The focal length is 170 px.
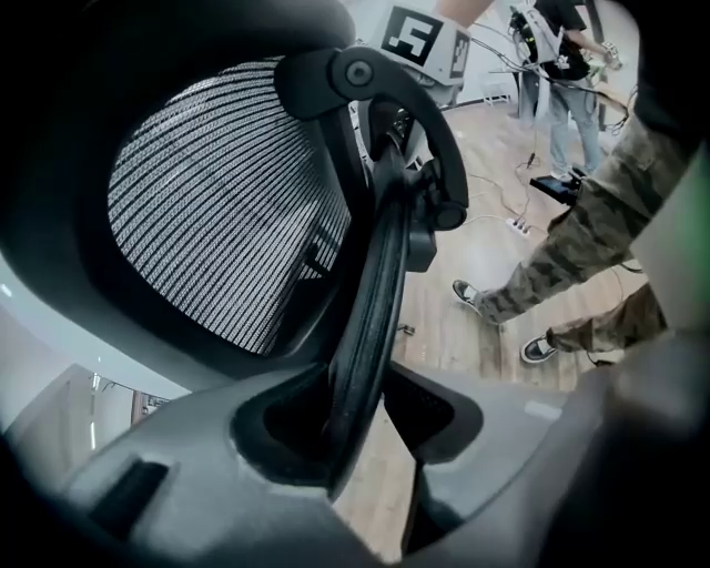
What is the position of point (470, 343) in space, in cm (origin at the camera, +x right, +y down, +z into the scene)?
(57.9, 30.9, 71.8)

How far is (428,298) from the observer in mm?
946

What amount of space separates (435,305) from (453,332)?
18.1 centimetres

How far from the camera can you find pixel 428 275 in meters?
1.01

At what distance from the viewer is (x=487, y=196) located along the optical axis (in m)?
1.02

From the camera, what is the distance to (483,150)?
1278mm

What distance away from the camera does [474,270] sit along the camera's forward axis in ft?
2.87

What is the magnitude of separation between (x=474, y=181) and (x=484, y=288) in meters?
1.04

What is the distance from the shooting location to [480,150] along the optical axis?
4.254ft

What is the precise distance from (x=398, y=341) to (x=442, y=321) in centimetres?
26.7

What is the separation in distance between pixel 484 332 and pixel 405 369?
91.2 cm

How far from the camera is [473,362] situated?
2.203ft

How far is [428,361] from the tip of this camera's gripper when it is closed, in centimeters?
84.8

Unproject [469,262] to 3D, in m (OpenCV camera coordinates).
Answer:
(0.700, -0.121, 0.910)

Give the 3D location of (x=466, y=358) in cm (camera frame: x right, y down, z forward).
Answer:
(54.4, 37.9, 69.4)

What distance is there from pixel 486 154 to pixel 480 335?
1.84 meters

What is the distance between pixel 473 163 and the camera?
1.26 m

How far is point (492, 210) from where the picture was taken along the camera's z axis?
96.2 cm

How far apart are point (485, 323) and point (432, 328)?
283 mm
